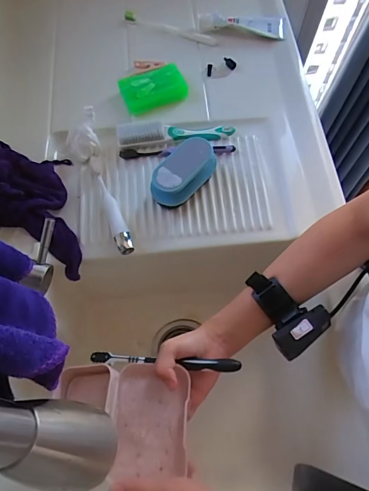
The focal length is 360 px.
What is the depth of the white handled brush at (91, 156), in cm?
54.0
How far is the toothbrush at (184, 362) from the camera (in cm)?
43.4
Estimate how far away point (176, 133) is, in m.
0.567
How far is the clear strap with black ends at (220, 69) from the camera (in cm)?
64.5
